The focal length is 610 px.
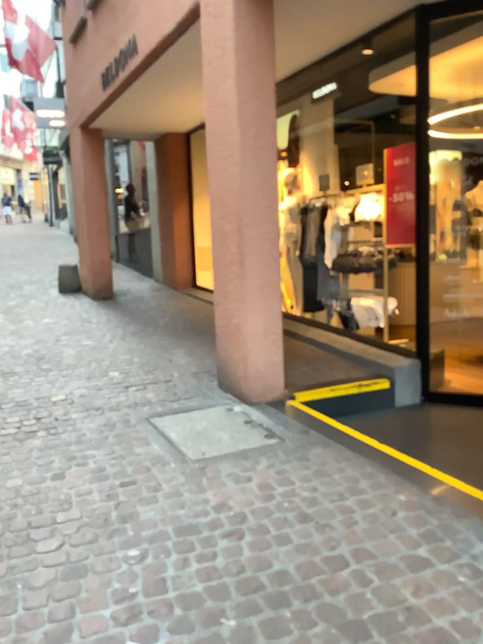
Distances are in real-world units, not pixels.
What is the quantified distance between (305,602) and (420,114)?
11.7 feet

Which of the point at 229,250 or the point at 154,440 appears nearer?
the point at 154,440

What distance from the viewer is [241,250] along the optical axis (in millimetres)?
3823

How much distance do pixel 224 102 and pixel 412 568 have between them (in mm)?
2940

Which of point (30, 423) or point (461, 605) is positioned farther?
point (30, 423)

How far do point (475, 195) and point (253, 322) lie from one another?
72.2 inches

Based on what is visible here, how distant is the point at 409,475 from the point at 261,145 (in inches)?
84.5

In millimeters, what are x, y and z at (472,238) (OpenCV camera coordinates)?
(1633, -589, 4301)

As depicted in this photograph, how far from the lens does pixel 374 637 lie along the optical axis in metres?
1.78

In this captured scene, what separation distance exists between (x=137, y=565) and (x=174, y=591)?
216mm

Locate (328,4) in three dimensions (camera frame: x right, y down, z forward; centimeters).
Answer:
(58, -213, 408)

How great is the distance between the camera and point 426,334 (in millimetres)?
4477

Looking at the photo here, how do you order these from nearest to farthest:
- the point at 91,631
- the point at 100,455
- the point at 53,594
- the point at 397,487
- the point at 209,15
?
the point at 91,631, the point at 53,594, the point at 397,487, the point at 100,455, the point at 209,15

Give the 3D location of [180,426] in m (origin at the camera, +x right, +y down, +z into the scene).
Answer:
(-0.36, 0.62, 3.58)

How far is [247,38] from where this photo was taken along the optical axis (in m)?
3.71

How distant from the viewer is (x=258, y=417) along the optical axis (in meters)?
3.72

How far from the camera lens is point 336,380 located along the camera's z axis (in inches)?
179

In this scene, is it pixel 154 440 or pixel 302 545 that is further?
pixel 154 440

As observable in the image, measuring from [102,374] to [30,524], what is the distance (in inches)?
86.1

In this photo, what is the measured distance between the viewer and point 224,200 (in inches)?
151

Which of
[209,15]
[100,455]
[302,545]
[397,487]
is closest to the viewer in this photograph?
[302,545]

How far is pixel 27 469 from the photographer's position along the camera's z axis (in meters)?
3.00

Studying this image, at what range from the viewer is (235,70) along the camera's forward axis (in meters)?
3.72
